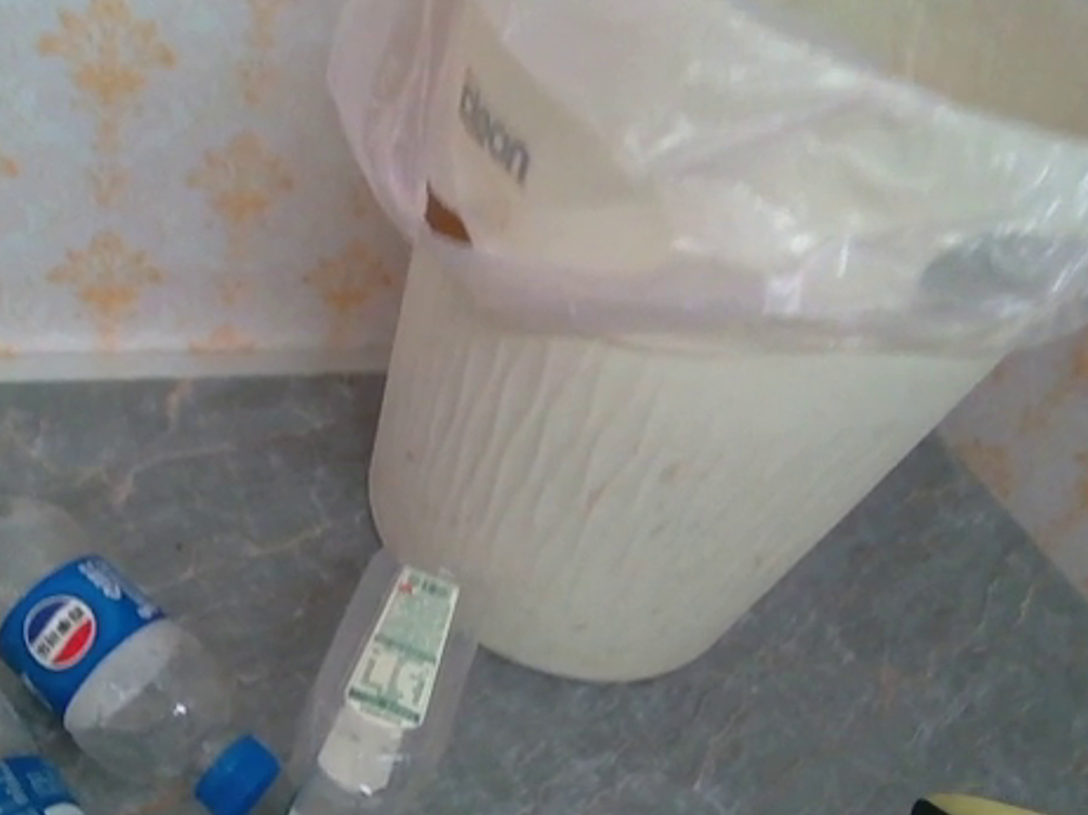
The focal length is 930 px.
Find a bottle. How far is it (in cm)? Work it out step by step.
Position in the image: (385, 698)
Opposite edges: (299, 739), (422, 785)
Apparent span = √((422 − 299)² + (785 − 739)²) = 131 px
Actual span ≈ 5.4 cm
Distance from the camera = focal length × actual span ÷ apparent span = 930 × 5.4 ÷ 131 = 38.3 cm
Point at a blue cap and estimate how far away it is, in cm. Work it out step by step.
Position in the image: (243, 773)
Opposite edges: (210, 812), (264, 750)
Apparent span = √((264 − 210)² + (812 − 750)²) = 82 px
Actual span ≈ 2.9 cm
Distance from the camera = focal length × actual span ÷ apparent span = 930 × 2.9 ÷ 82 = 32.9 cm
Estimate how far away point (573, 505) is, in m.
0.366
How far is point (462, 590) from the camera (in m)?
0.437
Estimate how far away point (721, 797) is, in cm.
43.3
